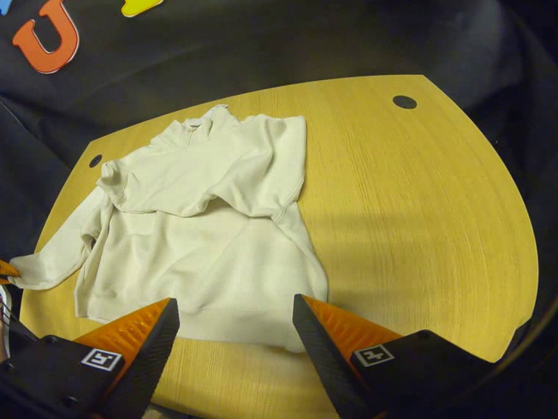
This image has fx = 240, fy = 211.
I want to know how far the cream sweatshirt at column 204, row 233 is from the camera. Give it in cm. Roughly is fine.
It's about 34 cm away.
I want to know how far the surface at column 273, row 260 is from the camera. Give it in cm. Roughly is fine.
I'd say 29 cm.
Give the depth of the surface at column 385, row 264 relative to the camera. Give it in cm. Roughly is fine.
27 cm or so.
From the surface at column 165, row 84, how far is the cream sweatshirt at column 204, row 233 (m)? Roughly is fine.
It comes to 0.49 m.
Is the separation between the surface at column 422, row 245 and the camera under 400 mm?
yes
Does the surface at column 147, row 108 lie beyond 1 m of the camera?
no
